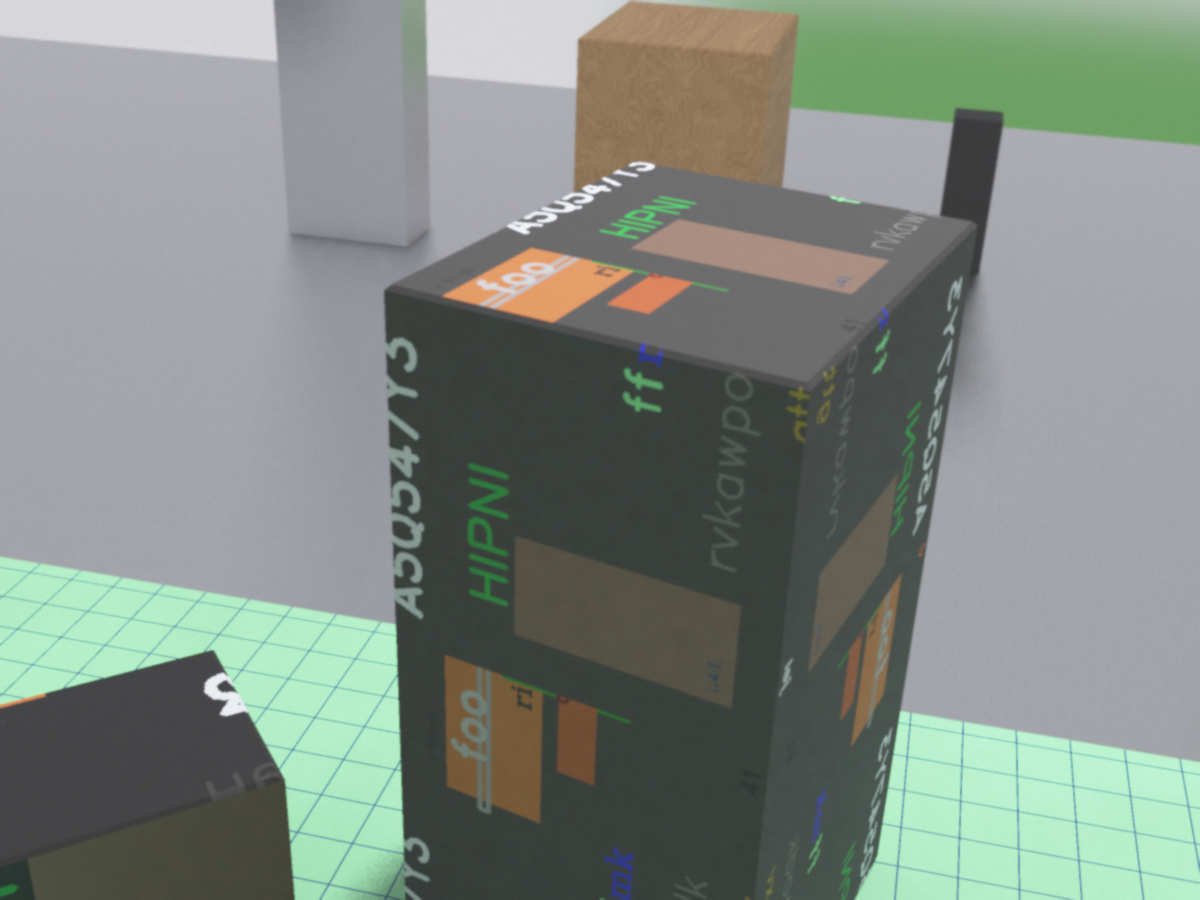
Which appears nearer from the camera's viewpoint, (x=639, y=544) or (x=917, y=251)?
(x=639, y=544)

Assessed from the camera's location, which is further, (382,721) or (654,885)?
(382,721)

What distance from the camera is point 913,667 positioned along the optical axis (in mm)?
1876

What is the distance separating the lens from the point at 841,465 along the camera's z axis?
202mm

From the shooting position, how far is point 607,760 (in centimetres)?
22.1

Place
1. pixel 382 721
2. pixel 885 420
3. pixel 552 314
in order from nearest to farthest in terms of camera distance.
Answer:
1. pixel 552 314
2. pixel 885 420
3. pixel 382 721

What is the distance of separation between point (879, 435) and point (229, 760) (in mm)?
131

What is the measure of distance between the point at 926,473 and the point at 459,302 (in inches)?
3.80

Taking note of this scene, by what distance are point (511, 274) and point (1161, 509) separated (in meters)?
2.26

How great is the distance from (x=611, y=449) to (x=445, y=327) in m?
0.03

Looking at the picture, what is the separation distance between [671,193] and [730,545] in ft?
0.26

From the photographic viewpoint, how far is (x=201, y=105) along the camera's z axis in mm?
4346

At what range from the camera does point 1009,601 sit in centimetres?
202.6

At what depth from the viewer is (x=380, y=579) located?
6.629 feet

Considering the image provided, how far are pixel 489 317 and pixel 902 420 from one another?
0.231ft

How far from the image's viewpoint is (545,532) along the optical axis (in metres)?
0.21

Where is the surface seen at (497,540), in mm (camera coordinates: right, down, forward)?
(-15, 13, 214)

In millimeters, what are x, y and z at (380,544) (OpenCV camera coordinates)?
(-319, 137, 2105)

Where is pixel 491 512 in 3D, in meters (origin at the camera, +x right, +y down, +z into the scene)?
(-0.016, 0.009, 0.212)

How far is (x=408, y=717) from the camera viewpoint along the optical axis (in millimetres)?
239

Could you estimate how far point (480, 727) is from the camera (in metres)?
0.23

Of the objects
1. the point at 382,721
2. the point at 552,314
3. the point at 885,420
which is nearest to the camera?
the point at 552,314
